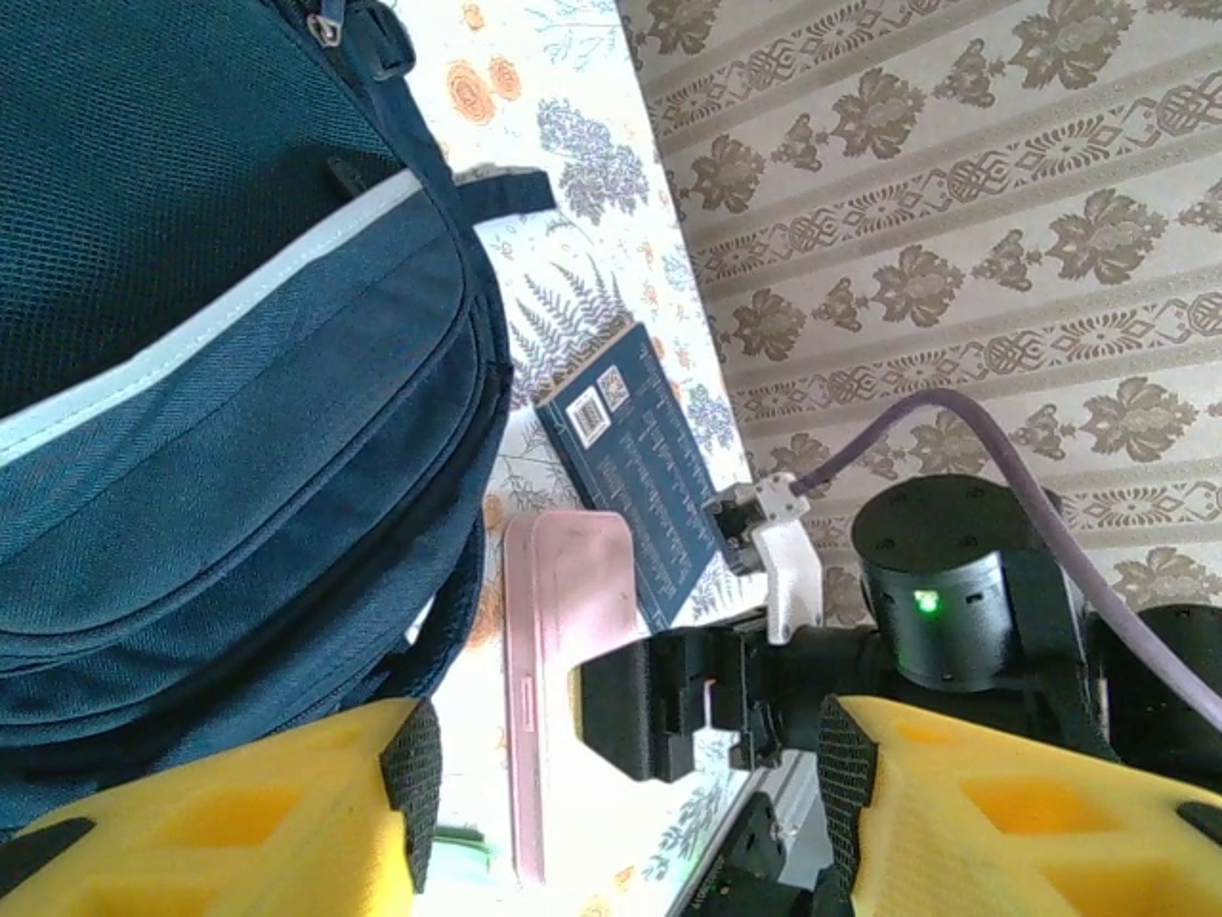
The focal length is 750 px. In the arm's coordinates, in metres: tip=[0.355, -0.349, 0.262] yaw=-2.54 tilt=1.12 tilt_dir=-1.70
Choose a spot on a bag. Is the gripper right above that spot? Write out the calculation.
Bag: pixel (256, 381)
Going straight down, the gripper lands at: (116, 709)
Gap right in the picture ~ 0.019 m
Gap up in the picture ~ 0.093 m
Picture right, in the arm's axes = (cos(yaw), sin(yaw)) = (cos(-2.54), sin(-2.54)) = (-0.824, -0.566)
Picture up, in the arm's axes = (-sin(yaw), cos(yaw)) = (0.566, -0.824)
Move = gap right * picture right + gap up * picture up = 0.019 * (-0.824, -0.566) + 0.093 * (0.566, -0.824) = (0.037, -0.087) m
New position = tip + move = (0.355, -0.349) + (0.037, -0.087) = (0.392, -0.436) m
Length of the move = sqrt(0.037**2 + (-0.087)**2) = 0.095 m
Lined up (within 0.02 m)? 0.095 >= 0.02, so no
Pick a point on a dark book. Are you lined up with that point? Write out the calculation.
Dark book: pixel (617, 428)
Going straight down, the gripper lands at: (116, 709)
Gap right in the picture ~ 0.298 m
Gap up in the picture ~ 0.167 m
Picture right, in the arm's axes = (cos(yaw), sin(yaw)) = (cos(-2.54), sin(-2.54)) = (-0.824, -0.566)
Picture up, in the arm's axes = (-sin(yaw), cos(yaw)) = (0.566, -0.824)
Move = gap right * picture right + gap up * picture up = 0.298 * (-0.824, -0.566) + 0.167 * (0.566, -0.824) = (-0.151, -0.306) m
New position = tip + move = (0.355, -0.349) + (-0.151, -0.306) = (0.204, -0.655) m
Length of the move = sqrt((-0.151)**2 + (-0.306)**2) = 0.341 m
Lined up (within 0.02 m)? 0.341 >= 0.02, so no
